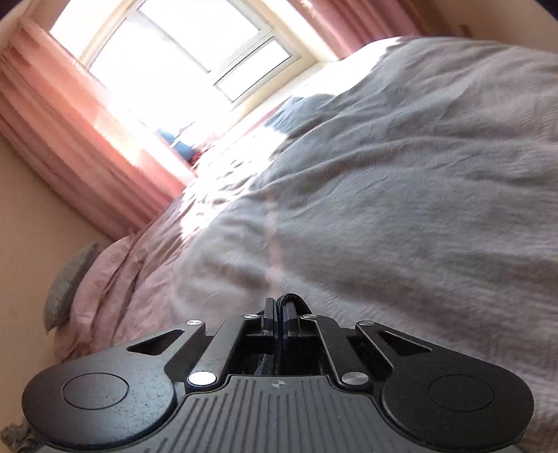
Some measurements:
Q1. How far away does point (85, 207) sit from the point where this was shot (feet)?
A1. I'd say 5.3 feet.

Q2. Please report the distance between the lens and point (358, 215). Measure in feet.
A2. 0.9 feet.

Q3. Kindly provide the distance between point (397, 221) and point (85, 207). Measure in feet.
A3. Around 6.9 feet, point to point.

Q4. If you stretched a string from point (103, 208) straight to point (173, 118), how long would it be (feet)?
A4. About 3.2 feet, straight-line.

